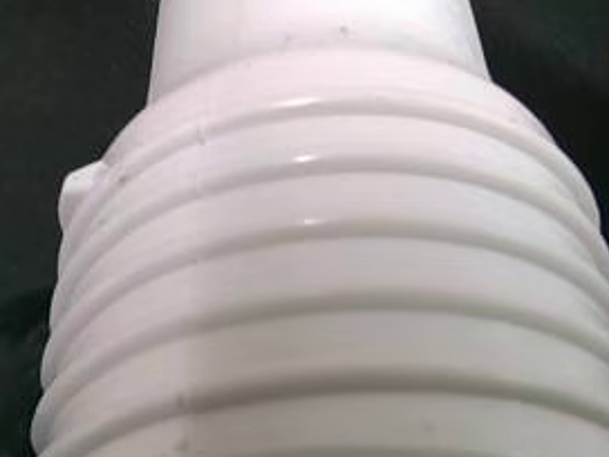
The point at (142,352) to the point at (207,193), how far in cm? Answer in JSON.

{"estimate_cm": 1.2}

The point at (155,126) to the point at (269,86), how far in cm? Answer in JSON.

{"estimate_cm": 0.9}

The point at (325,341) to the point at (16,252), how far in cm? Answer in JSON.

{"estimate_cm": 6.8}

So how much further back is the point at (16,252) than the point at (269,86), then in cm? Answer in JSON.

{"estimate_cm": 4.5}

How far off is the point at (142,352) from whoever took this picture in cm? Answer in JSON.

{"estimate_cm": 5.9}

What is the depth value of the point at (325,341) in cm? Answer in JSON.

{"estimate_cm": 5.6}

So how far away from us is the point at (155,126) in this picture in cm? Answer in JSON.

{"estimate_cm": 6.9}

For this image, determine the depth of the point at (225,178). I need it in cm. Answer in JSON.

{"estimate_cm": 6.3}

